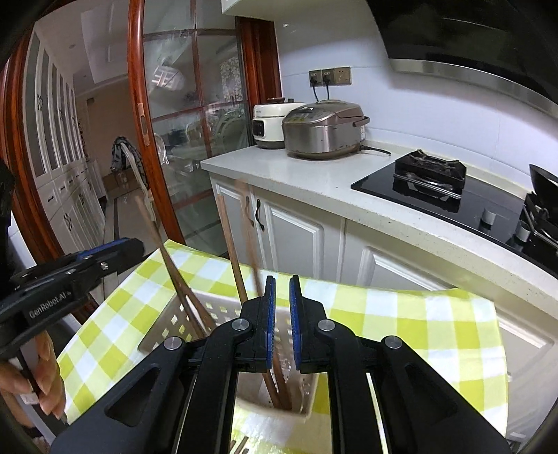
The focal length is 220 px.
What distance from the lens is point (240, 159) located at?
90.9cm

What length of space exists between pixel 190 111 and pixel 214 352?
1241 mm

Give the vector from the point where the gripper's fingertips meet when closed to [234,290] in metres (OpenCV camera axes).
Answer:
(-0.088, 0.075, 0.261)

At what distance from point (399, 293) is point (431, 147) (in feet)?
2.349

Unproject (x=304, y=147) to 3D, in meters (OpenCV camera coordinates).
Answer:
(0.086, -0.297, 0.727)

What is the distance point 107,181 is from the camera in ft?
12.465

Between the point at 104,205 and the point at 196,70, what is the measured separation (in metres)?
3.985

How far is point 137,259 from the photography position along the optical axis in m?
0.140

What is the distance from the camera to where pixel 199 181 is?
1187 millimetres

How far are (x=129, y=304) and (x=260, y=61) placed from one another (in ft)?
4.638

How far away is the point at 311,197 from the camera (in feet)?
1.717

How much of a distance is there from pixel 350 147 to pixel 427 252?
21.17 inches

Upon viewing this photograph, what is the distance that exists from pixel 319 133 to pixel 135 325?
74.9cm

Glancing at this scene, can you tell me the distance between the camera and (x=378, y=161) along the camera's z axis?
2.314 feet

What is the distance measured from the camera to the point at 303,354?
0.068m

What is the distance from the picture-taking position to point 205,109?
1036 millimetres

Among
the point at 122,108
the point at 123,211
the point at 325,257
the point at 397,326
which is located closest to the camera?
the point at 397,326

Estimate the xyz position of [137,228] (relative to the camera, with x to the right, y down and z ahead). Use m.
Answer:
(-1.798, -0.034, 2.292)

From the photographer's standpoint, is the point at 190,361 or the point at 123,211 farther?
the point at 123,211

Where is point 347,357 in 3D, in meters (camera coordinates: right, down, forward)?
(0.023, 0.043, 0.061)

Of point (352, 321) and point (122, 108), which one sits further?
point (122, 108)

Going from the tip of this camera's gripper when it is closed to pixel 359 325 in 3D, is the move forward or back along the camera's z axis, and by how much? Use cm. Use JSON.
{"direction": "forward", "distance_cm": 17.0}

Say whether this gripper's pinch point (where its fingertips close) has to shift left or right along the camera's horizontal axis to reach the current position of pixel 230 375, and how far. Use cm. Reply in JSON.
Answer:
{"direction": "left", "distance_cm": 1.7}

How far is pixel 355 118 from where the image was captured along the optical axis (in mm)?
704

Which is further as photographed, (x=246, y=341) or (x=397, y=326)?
(x=397, y=326)

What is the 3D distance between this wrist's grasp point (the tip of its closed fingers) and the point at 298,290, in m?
0.022

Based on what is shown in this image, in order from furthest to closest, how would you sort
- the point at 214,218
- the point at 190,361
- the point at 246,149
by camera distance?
the point at 214,218, the point at 246,149, the point at 190,361
